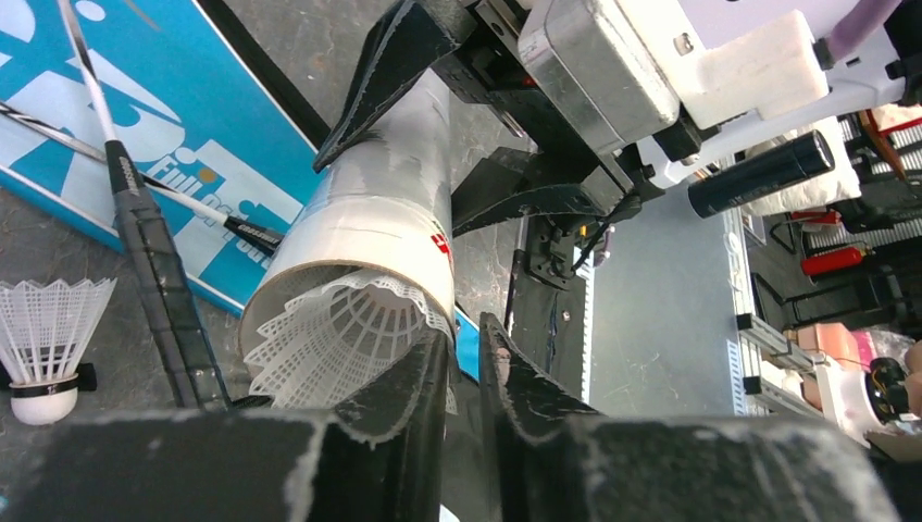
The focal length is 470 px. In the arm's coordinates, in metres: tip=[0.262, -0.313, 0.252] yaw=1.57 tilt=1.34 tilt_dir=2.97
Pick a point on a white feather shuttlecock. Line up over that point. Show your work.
White feather shuttlecock: at (350, 325)
Spot straight below the gripper: (279, 398)
Error right in the picture: about -0.024 m (measured in the arm's xy plane; from this camera angle, the point appears right of the landing spot)
Error up in the picture: about 0.003 m
Picture right, in the arm's axes = (cos(yaw), sin(yaw)) = (cos(1.57), sin(1.57)) = (0.001, 1.000)
Picture up, in the arm's axes = (-sin(yaw), cos(yaw)) = (-1.000, 0.001)
Move = error right * picture right + error up * picture up = -0.024 * (0.001, 1.000) + 0.003 * (-1.000, 0.001) = (-0.003, -0.024) m
Target = tip + move = (0.262, -0.313) + (-0.003, -0.024) = (0.259, -0.337) m
Distance to move = sqrt((-0.003)^2 + (-0.024)^2) = 0.024 m
Lined up before moving (within 0.02 m)? 0.024 >= 0.02, so no
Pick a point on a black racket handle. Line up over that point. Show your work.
Black racket handle: at (184, 347)
Spot straight below the gripper: (279, 398)
Error right in the picture: about -0.065 m
Error up in the picture: about 0.020 m
Picture right, in the arm's axes = (cos(yaw), sin(yaw)) = (cos(1.57), sin(1.57)) = (0.001, 1.000)
Picture up, in the arm's axes = (-sin(yaw), cos(yaw)) = (-1.000, 0.001)
Move = error right * picture right + error up * picture up = -0.065 * (0.001, 1.000) + 0.020 * (-1.000, 0.001) = (-0.020, -0.065) m
Target = tip + move = (0.262, -0.313) + (-0.020, -0.065) = (0.242, -0.378) m
Distance to move = sqrt((-0.020)^2 + (-0.065)^2) = 0.068 m
Lined up before moving (within 0.02 m)? 0.068 >= 0.02, so no
